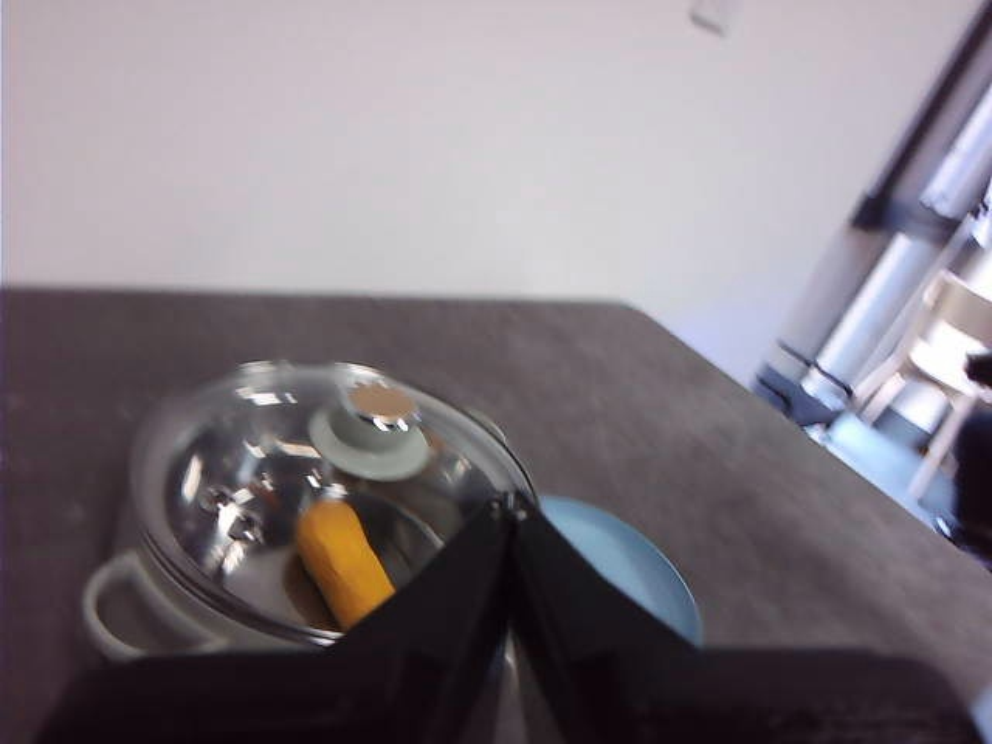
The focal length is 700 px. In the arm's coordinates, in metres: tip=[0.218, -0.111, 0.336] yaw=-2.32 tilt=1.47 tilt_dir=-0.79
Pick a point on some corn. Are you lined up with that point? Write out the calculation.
Corn: at (335, 551)
Spot straight below the gripper: below the image
Offset right in the image ~ -0.036 m
Offset up in the image ~ 0.226 m
Image right, in the arm's axes = (cos(yaw), sin(yaw)) = (cos(-2.32), sin(-2.32)) = (-0.681, -0.732)
Image up, in the arm's axes = (-sin(yaw), cos(yaw)) = (0.732, -0.681)
Move = offset right * image right + offset up * image up = -0.036 * (-0.681, -0.732) + 0.226 * (0.732, -0.681) = (0.190, -0.128) m
Goal = tip + move = (0.218, -0.111) + (0.190, -0.128) = (0.408, -0.239) m
Length of the move = sqrt(0.190**2 + (-0.128)**2) = 0.229 m
Lined up (within 0.02 m)? 0.229 >= 0.02, so no
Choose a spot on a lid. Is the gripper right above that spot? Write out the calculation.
Lid: at (236, 456)
Spot straight below the gripper: below the image
Offset right in the image ~ -0.113 m
Offset up in the image ~ 0.274 m
Image right, in the arm's axes = (cos(yaw), sin(yaw)) = (cos(-2.32), sin(-2.32)) = (-0.681, -0.732)
Image up, in the arm's axes = (-sin(yaw), cos(yaw)) = (0.732, -0.681)
Move = offset right * image right + offset up * image up = -0.113 * (-0.681, -0.732) + 0.274 * (0.732, -0.681) = (0.278, -0.104) m
Goal = tip + move = (0.218, -0.111) + (0.278, -0.104) = (0.496, -0.215) m
Length of the move = sqrt(0.278**2 + (-0.104)**2) = 0.297 m
Lined up (within 0.02 m)? 0.297 >= 0.02, so no
